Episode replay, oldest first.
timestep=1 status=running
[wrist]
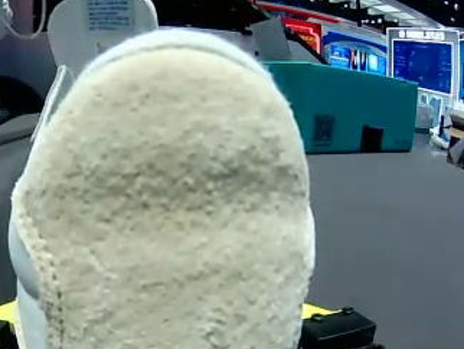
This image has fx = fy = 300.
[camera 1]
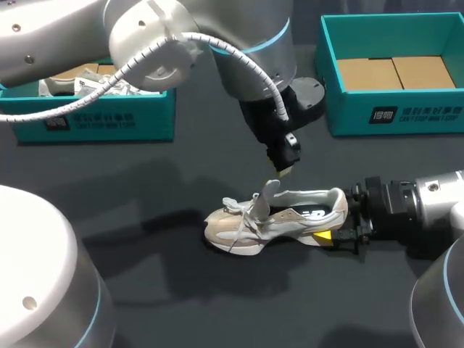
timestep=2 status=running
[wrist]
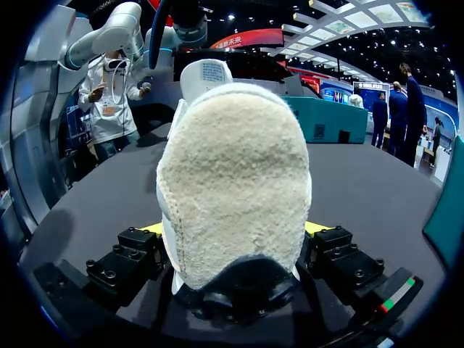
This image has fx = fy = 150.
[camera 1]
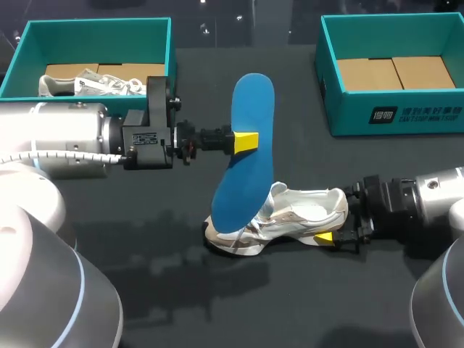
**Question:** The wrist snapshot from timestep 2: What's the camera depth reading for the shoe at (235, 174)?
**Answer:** 51 millimeters

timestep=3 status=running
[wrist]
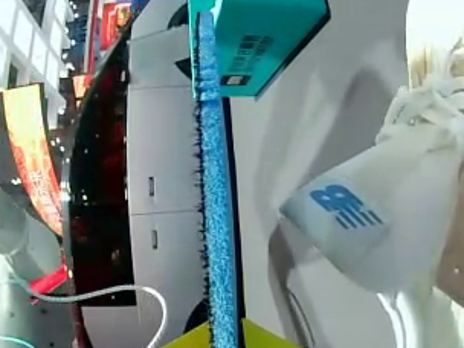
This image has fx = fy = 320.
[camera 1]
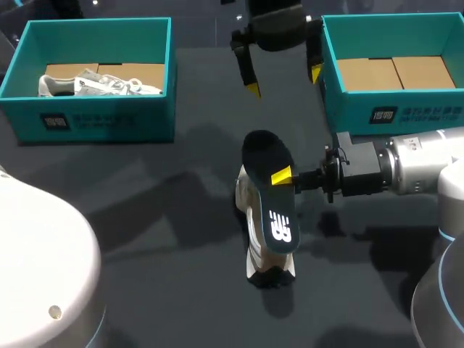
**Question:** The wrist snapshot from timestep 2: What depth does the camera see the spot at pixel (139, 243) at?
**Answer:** 61 millimeters

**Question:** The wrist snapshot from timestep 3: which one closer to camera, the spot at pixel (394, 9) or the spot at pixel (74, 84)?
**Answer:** The spot at pixel (394, 9)

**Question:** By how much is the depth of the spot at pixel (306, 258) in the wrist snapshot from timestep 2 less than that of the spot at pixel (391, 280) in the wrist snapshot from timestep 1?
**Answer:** 110 millimeters

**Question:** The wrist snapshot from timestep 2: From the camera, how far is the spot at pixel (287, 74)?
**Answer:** 2292 millimeters

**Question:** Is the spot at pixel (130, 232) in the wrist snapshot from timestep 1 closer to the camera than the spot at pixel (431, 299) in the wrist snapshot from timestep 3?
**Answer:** Yep

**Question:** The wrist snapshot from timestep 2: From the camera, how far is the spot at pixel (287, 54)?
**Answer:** 4796 millimeters

